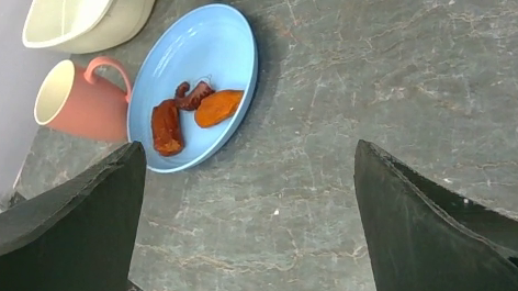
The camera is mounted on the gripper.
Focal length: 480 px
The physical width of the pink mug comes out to 11.0 cm.
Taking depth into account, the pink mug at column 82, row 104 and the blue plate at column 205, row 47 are 15.6 cm apart.
